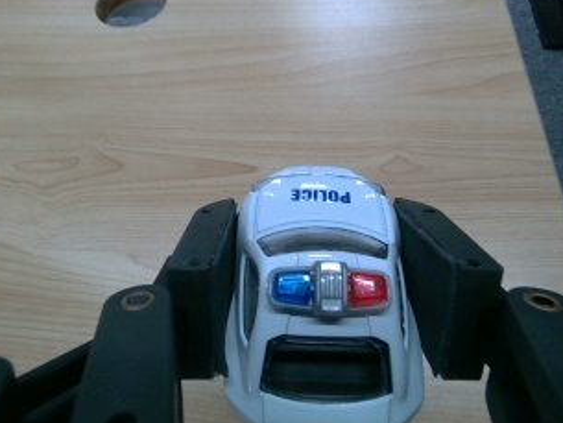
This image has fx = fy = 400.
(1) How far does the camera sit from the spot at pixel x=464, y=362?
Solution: 7.6 cm.
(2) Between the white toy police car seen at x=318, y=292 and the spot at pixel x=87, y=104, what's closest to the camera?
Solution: The white toy police car seen at x=318, y=292.
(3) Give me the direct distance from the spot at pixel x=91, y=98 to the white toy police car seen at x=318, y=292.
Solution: 21.6 cm.
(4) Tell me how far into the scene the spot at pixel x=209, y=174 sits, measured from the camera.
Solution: 20.9 cm.
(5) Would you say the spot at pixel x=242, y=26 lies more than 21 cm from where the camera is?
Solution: Yes.
